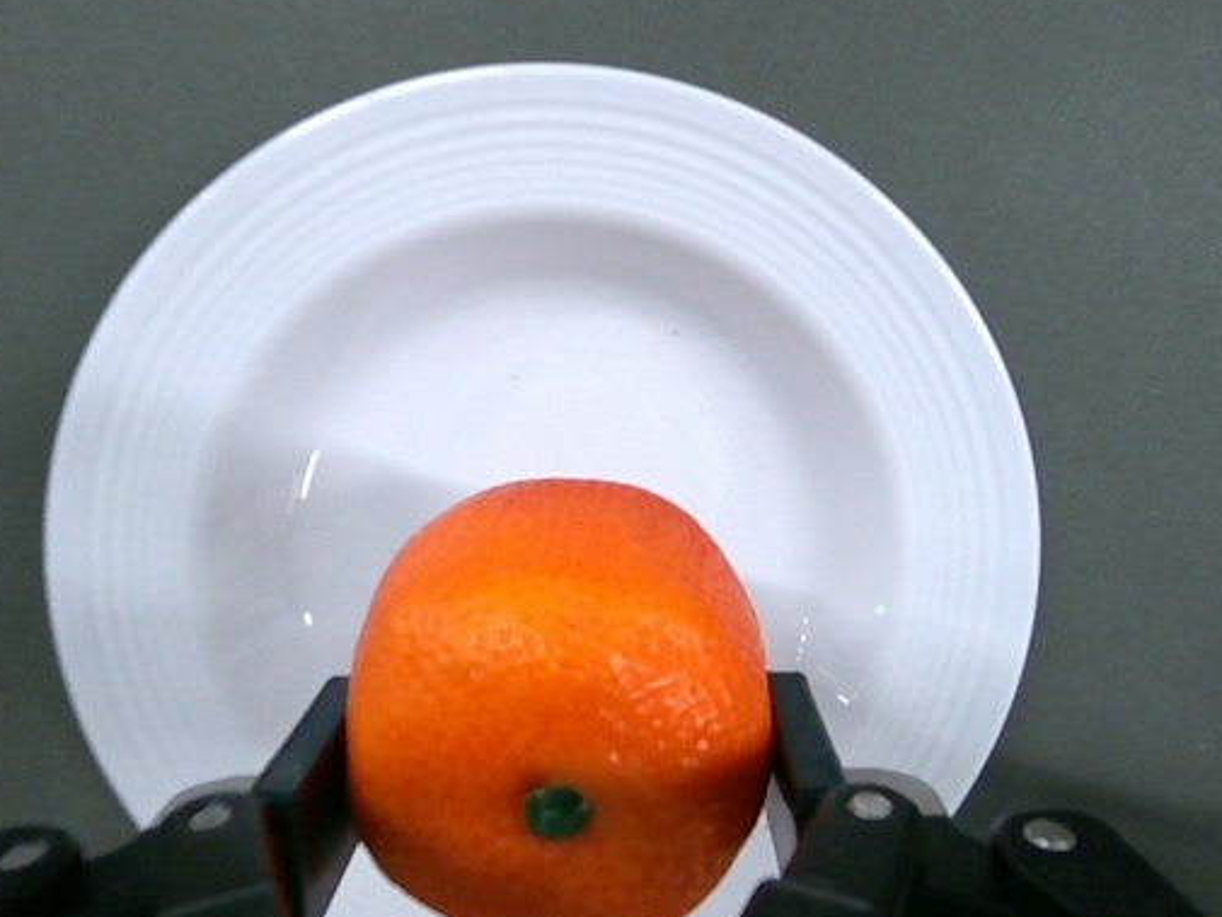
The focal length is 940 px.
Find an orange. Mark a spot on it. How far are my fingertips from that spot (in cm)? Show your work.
Where the fingertips would meet: pixel (570, 756), depth ≈ 16.4 cm
Orange: pixel (565, 744), depth ≈ 11.8 cm
Forward = object depth - fingertip depth = 11.8 - 16.4 = -4.6 cm
Right of the fingertips ≈ 0.2 cm
Down from the fingertips ≈ -1.9 cm
Distance = √(forward² + right² + down²) = √((-4.6)² + 0.2² + (-1.9)²) = 5.0 cm
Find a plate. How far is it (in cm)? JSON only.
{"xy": [235, 417], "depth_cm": 21.1}
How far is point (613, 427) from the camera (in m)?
0.23
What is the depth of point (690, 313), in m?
0.22
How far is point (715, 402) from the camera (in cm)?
22.9
